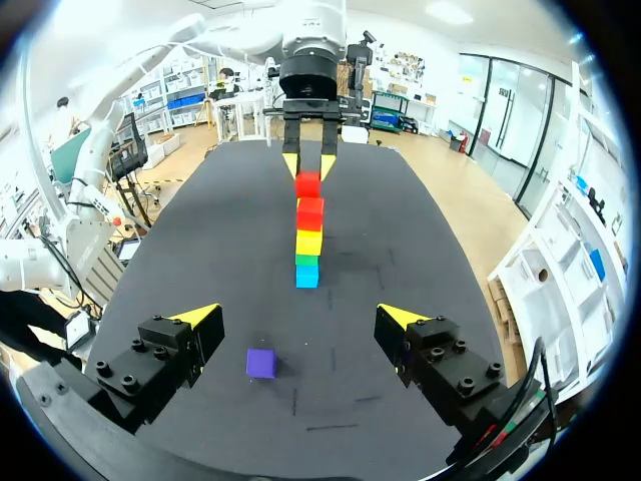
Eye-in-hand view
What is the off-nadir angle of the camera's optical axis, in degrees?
44 deg.
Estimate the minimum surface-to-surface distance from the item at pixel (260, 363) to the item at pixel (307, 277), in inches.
4.3 in.
